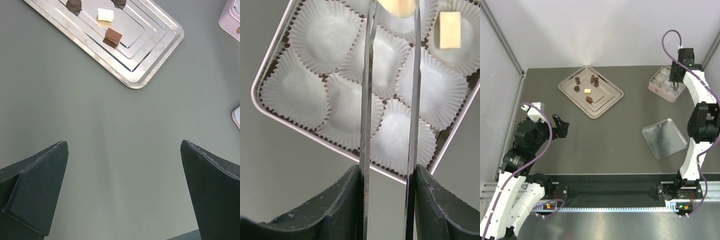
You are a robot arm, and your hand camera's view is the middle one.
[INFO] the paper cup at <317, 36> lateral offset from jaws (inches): left by 3
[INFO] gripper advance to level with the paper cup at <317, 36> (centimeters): 15
